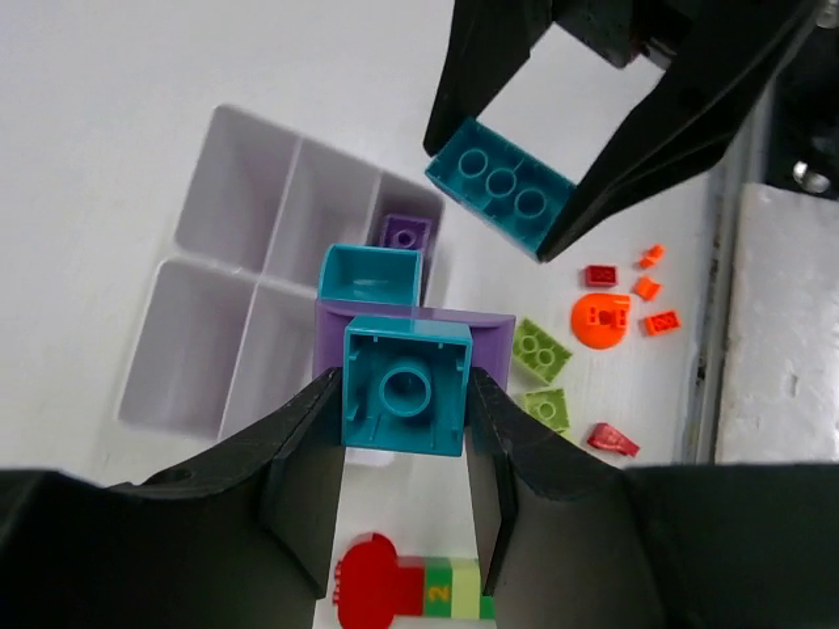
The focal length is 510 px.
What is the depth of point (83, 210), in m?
0.42
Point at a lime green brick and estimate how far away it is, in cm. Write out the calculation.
Location: (538, 350)
Endpoints: (523, 368), (548, 335)
Size in the image = sqrt((548 - 523)^2 + (368 - 335)^2) = 41 px
True size: about 3.2 cm
Distance from the camera = focal length * true size / size in the image = 510 * 3.2 / 41 = 39.8 cm
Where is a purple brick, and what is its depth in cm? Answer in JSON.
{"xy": [490, 328], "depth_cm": 15.1}
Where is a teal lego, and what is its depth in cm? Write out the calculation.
Location: (407, 366)
Endpoints: (399, 451), (410, 319)
Size in the image = sqrt((410 - 399)^2 + (451 - 319)^2) = 132 px
True size: about 3.4 cm
Distance from the camera = focal length * true size / size in the image = 510 * 3.4 / 132 = 13.1 cm
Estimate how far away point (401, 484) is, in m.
0.39
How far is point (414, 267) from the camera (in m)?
0.18
